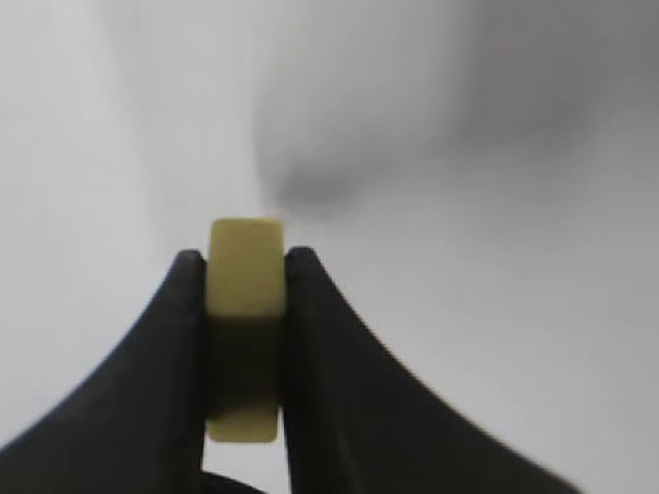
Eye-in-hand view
Prompt: The length of the small yellow eraser is what?
A: 0.9 centimeters B: 0.5 centimeters C: 3.6 centimeters D: 1.8 centimeters
Response: C

Prompt: How far is the small yellow eraser from where the picture was taken?
A: 16.5 centimeters B: 10.6 centimeters
Response: B

Prompt: Jaw opening for the small yellow eraser?
Response: 1.1 centimeters

